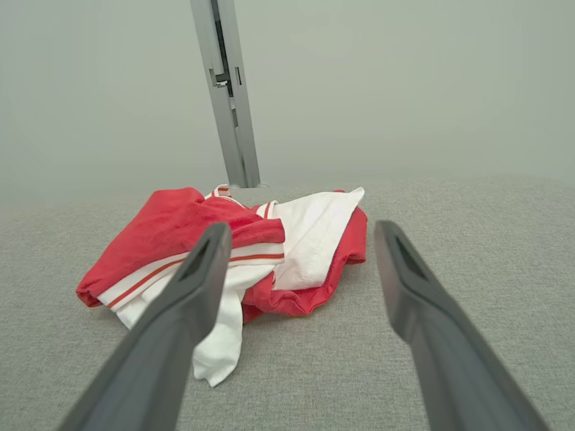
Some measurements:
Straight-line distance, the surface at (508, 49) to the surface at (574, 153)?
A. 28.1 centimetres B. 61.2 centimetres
A.
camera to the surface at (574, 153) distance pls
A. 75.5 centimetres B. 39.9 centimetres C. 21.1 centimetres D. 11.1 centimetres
A.
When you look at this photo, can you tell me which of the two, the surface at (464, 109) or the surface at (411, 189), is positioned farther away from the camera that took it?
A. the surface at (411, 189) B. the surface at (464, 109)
B.
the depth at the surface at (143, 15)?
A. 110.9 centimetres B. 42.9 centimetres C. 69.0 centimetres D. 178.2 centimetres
C.
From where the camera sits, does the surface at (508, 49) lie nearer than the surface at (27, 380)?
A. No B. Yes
A.
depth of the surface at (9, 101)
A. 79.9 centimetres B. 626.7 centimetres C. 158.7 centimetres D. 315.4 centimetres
A.
